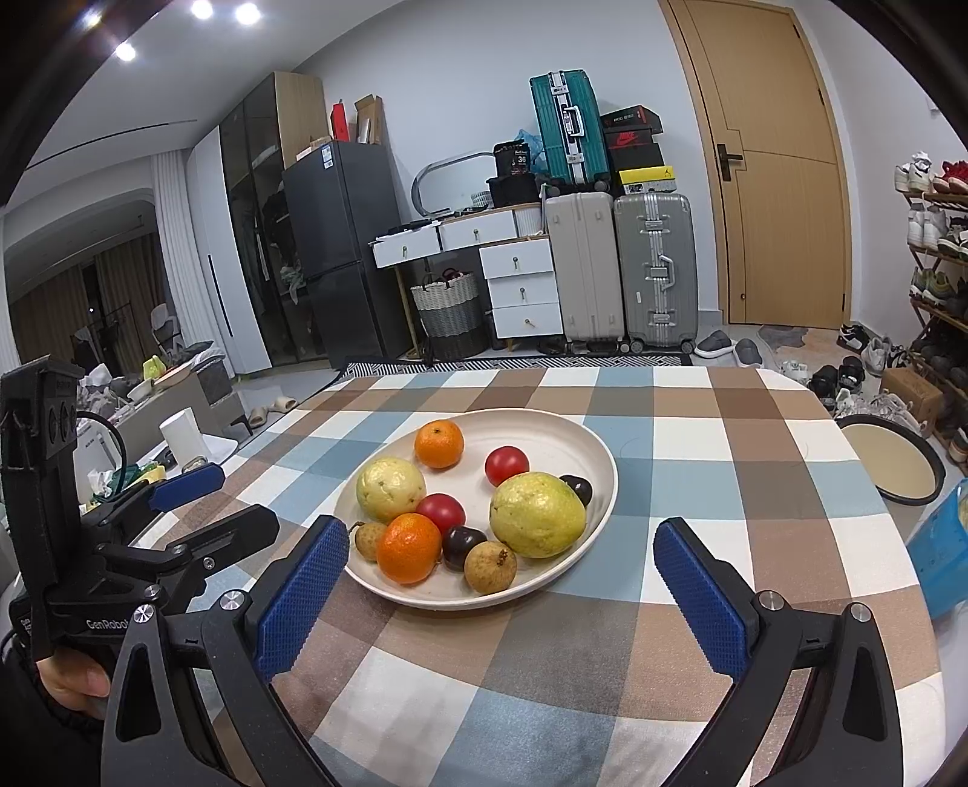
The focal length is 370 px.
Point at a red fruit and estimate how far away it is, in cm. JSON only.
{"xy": [506, 463], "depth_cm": 25.7}
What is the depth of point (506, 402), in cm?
40.6
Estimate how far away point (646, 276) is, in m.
1.576
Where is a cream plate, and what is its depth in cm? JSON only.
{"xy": [559, 447], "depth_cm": 29.5}
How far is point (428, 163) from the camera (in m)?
2.086
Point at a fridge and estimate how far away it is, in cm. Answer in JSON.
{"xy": [340, 198], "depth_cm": 186.9}
